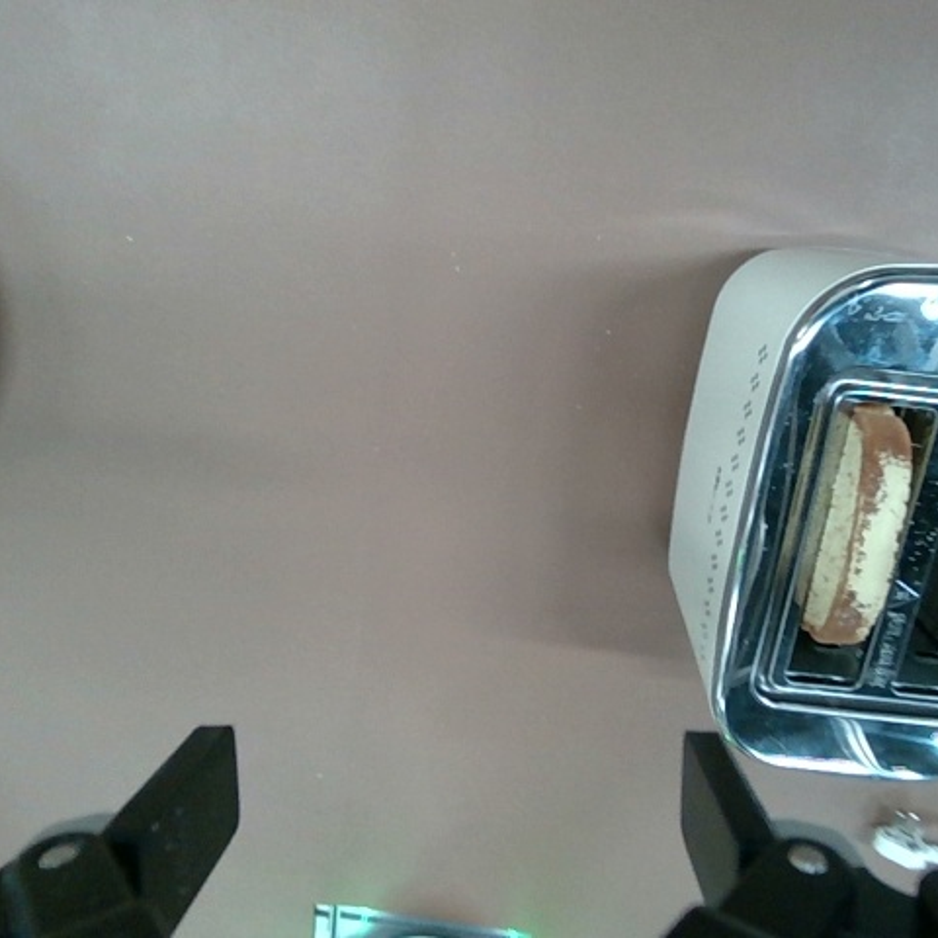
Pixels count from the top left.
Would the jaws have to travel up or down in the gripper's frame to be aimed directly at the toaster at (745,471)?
Up
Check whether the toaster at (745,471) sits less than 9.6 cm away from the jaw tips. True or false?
False
